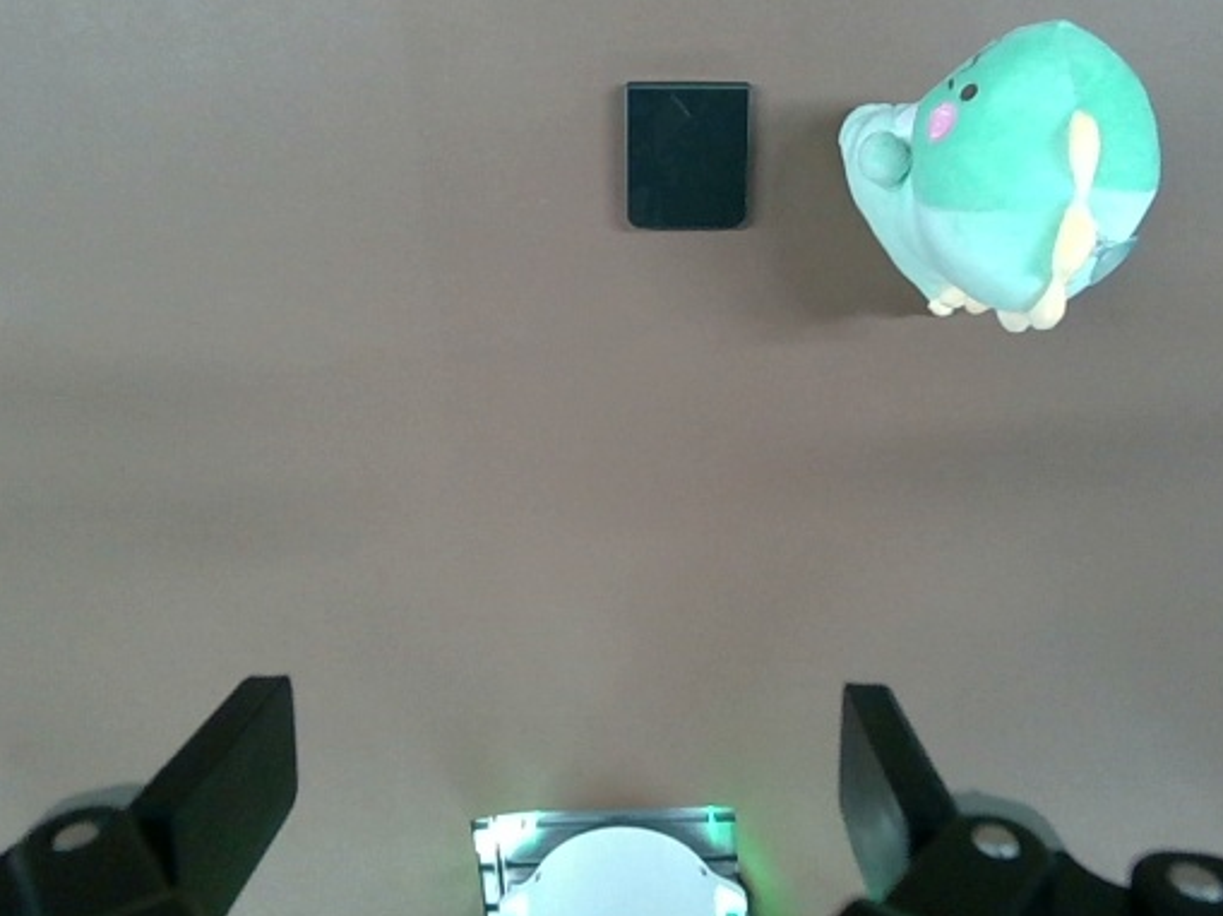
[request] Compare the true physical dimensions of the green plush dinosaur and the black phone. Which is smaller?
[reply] black phone
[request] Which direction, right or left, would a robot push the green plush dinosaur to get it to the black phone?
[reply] left
